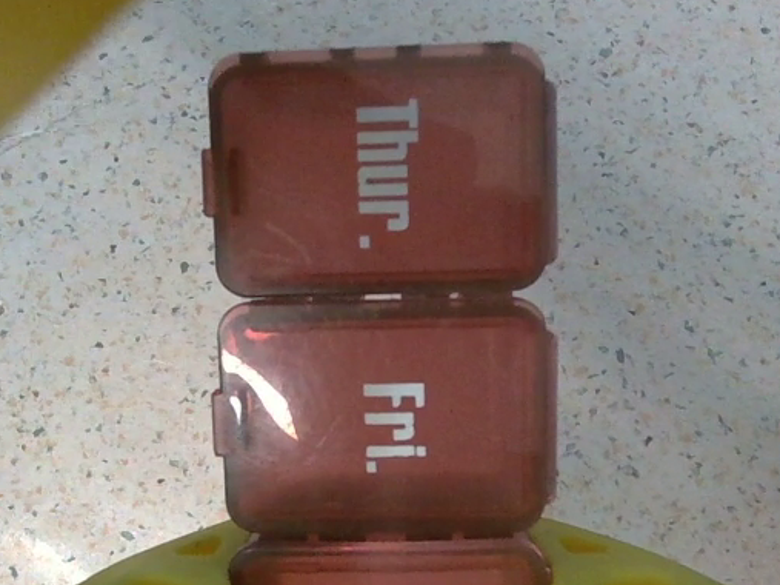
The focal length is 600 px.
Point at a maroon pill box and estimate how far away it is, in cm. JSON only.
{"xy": [390, 168], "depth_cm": 6.8}
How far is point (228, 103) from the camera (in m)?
0.069
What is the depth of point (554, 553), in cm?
7.9
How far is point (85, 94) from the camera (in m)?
0.231
